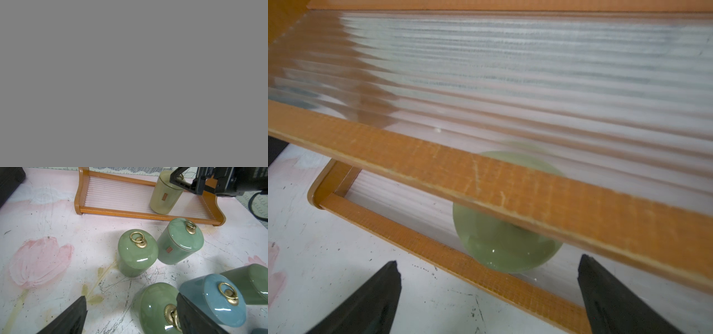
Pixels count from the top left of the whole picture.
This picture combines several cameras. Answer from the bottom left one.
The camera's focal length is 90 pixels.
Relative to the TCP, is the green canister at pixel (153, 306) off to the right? yes
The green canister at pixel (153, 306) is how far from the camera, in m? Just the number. 0.123
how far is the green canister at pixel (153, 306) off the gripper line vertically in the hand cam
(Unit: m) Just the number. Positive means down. 0.031
